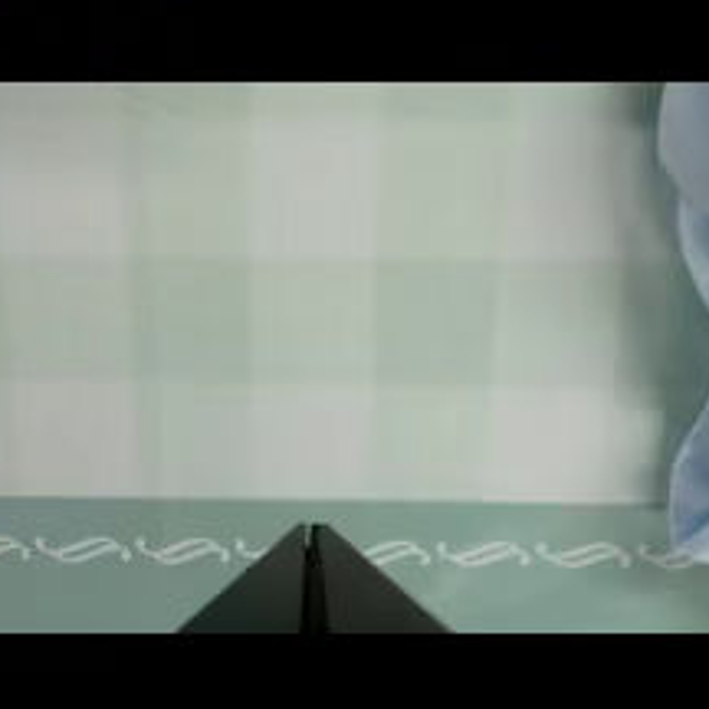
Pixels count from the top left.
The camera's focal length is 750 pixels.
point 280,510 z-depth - 0.27 meters
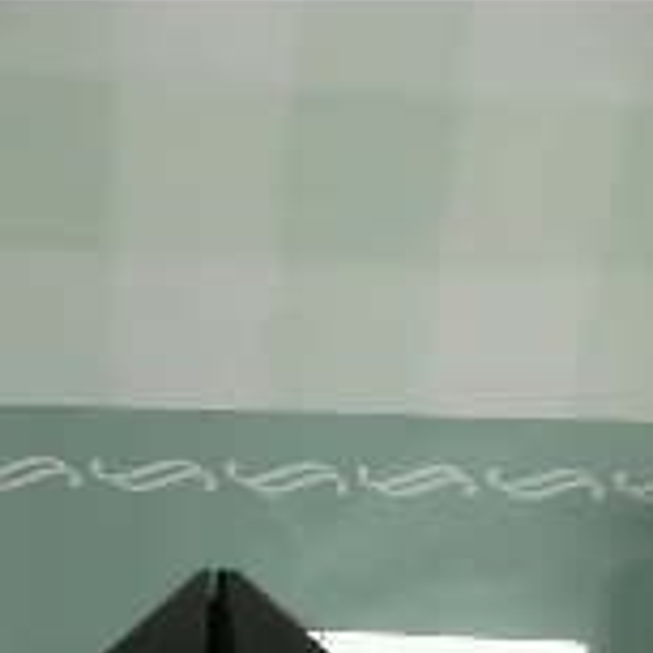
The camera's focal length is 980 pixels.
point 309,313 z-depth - 0.26 meters
